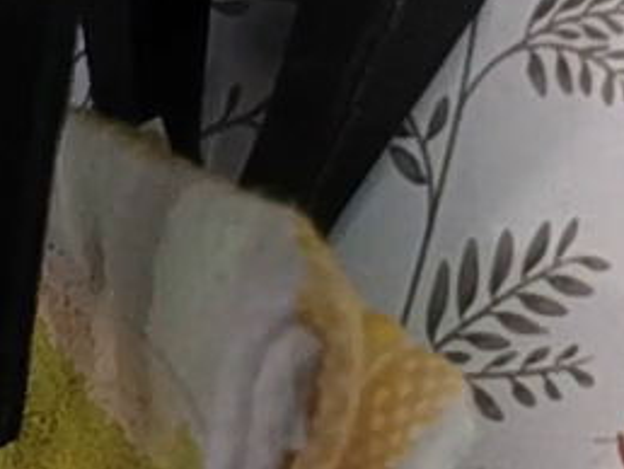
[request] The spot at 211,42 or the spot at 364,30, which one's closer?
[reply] the spot at 364,30
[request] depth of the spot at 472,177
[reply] around 105 mm
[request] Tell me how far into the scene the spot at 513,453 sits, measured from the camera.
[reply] around 92 mm
